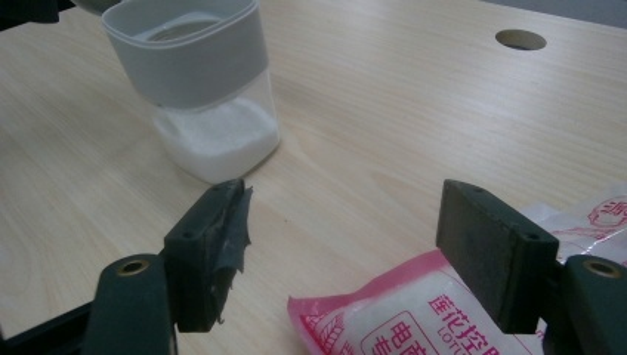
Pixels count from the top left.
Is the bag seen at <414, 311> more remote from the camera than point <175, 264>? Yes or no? yes
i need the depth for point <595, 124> 9.9 inches
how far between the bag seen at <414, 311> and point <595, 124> 9.5 inches
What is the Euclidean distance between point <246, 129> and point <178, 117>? 1.7 inches
